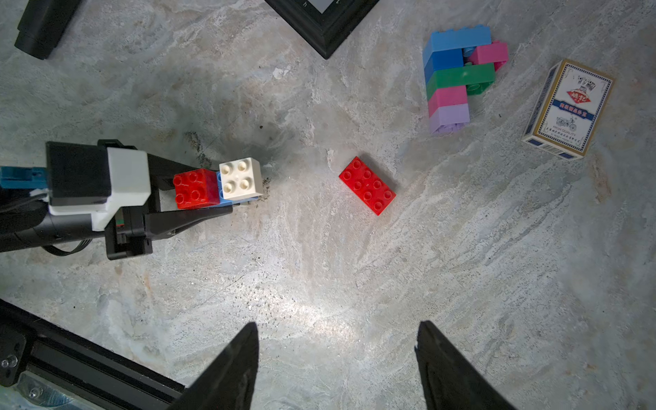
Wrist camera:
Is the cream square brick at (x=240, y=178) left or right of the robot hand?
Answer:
left
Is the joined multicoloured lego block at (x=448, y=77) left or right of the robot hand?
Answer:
right
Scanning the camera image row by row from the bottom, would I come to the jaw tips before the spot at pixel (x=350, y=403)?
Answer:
no
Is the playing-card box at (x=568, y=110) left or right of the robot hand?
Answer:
right
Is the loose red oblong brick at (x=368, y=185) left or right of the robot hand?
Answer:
right
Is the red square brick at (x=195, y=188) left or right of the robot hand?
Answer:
left
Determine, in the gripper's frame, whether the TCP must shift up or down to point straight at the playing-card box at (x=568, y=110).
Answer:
up
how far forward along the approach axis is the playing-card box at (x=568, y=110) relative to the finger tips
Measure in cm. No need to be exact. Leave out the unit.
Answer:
21
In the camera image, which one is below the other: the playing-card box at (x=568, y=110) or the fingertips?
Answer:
the fingertips
